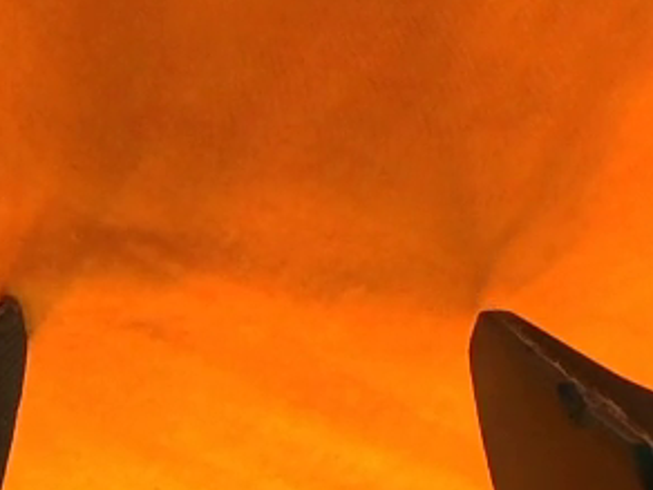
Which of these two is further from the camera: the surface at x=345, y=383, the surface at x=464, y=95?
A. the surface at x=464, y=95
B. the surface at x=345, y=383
B. the surface at x=345, y=383
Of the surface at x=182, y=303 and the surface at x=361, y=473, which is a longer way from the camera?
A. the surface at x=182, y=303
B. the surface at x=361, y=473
B. the surface at x=361, y=473
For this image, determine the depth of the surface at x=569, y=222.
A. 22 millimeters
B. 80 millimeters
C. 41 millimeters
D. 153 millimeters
D. 153 millimeters
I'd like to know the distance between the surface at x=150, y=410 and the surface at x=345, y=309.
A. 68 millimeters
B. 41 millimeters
B. 41 millimeters
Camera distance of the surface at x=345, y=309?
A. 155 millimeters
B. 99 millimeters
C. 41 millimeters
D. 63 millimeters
A. 155 millimeters
